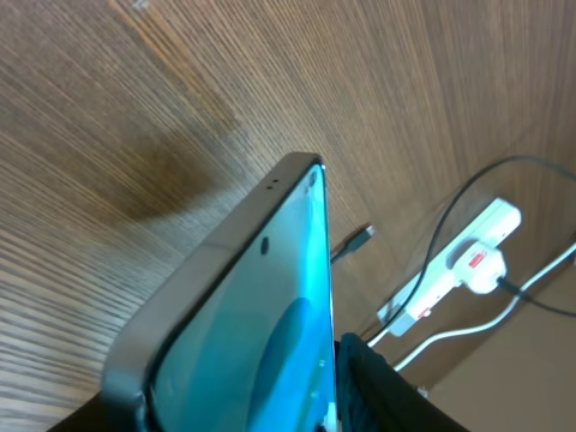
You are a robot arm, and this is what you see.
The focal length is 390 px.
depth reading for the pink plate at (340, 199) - not in the image
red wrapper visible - N
